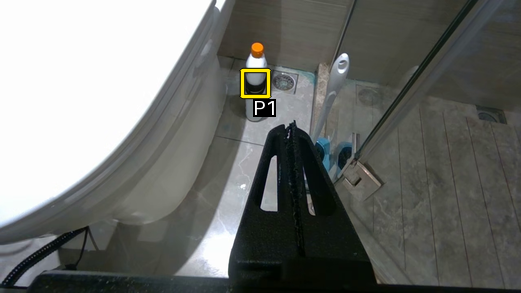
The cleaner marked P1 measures 0.058 meters across.
